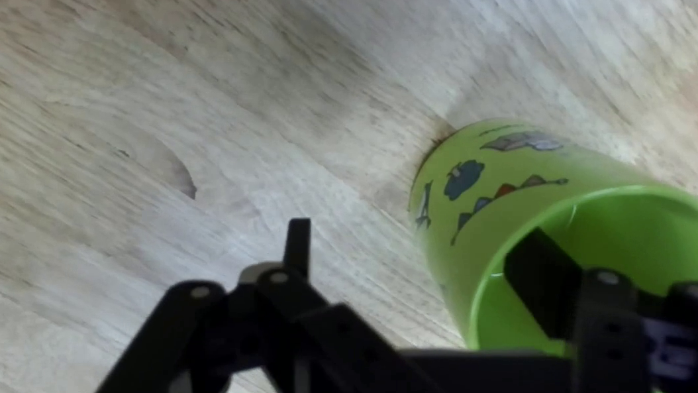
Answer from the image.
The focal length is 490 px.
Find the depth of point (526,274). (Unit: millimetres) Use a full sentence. Along the camera's viewing axis, point (526,274) is 154 millimetres out.
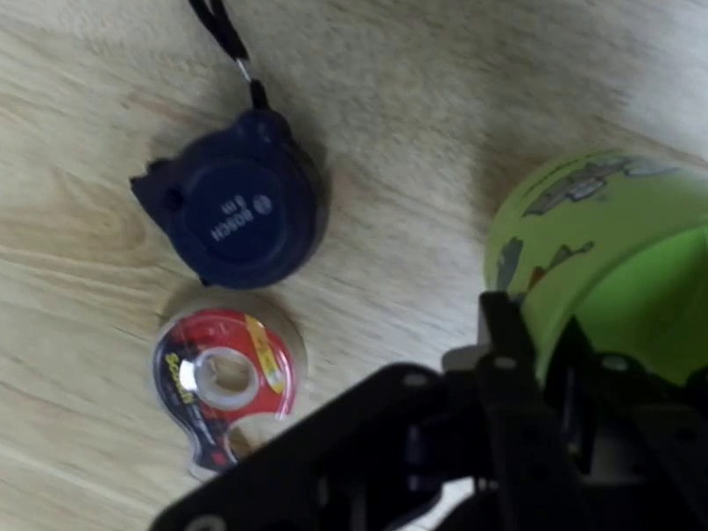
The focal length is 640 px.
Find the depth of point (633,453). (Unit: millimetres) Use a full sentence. Along the camera's viewing axis, point (633,453) is 99 millimetres out.
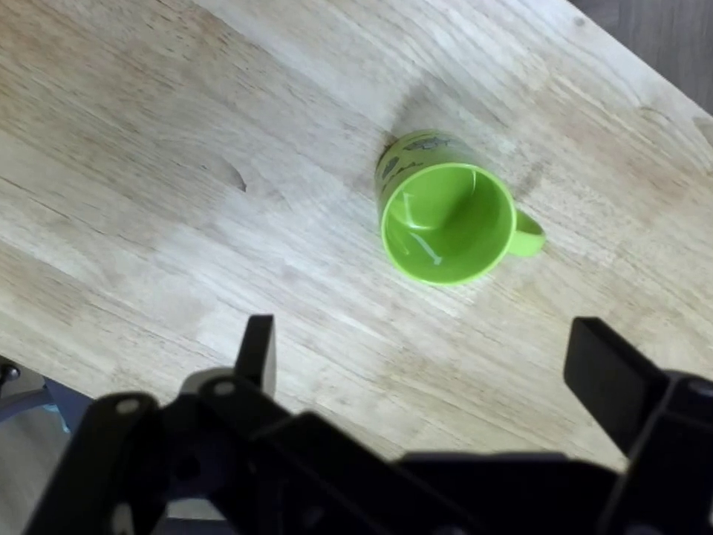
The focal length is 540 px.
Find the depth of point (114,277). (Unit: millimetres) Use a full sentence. Along the camera's viewing axis, point (114,277) is 470 millimetres out.
